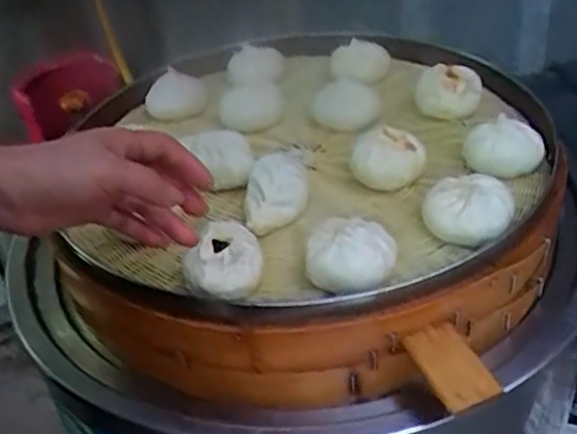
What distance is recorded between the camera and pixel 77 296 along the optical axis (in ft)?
1.94

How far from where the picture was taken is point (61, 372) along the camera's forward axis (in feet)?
1.79

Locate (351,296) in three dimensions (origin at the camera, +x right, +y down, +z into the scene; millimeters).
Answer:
(45, 56, 470)

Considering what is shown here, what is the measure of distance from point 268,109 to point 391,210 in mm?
199

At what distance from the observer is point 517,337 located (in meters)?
0.55

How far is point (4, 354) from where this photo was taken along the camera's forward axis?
1.50 m

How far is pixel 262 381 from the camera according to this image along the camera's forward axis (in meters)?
0.51

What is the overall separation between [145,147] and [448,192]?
23.5cm

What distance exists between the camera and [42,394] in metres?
1.39

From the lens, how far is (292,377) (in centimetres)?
50.2

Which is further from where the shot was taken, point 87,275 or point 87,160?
point 87,275

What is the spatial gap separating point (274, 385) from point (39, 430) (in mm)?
1046

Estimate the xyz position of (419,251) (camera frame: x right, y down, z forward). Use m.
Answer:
(0.111, 0.029, 0.560)

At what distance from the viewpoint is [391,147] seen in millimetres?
611

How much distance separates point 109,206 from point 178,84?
0.29m

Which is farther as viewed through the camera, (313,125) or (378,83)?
(378,83)

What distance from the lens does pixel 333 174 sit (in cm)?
64.4

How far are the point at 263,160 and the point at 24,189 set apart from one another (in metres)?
0.24

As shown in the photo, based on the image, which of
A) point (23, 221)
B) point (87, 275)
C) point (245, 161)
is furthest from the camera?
point (245, 161)

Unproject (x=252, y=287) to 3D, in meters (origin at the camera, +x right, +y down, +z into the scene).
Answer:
(-0.027, 0.053, 0.494)

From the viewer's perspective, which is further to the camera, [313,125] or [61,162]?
[313,125]

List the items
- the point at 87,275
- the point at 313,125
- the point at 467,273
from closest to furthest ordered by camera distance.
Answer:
the point at 467,273, the point at 87,275, the point at 313,125
